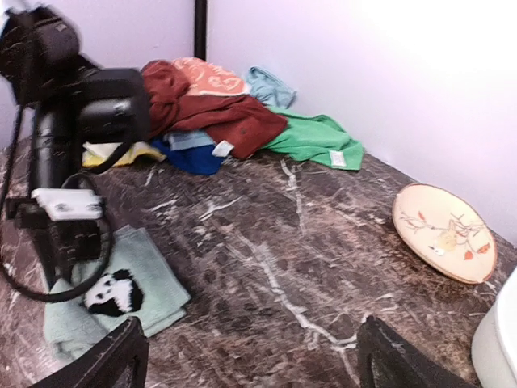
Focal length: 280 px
[INFO] the maroon towel located at x=239, y=120 left-right relation to gripper: left
[INFO] the pale mint-green towel located at x=73, y=331 offset left or right: left 16 cm
[INFO] the fuzzy black-and-white motif located at x=115, y=295 left/right of gripper: left
